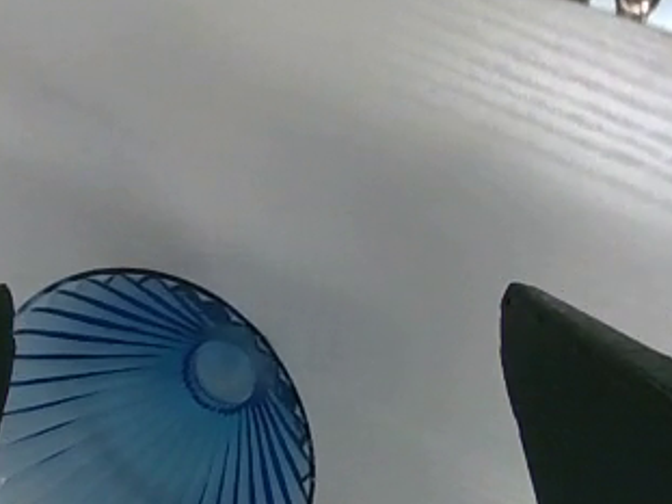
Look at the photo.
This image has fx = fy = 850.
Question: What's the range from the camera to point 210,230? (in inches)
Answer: Around 11.2 in.

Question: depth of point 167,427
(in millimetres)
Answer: Somewhere near 270 mm.

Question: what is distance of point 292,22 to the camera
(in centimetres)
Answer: I'd say 27.2 cm.

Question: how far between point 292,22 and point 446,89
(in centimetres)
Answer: 5.4 cm or so.

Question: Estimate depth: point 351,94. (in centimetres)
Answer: Depth: 27.2 cm.

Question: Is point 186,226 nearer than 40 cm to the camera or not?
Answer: Yes

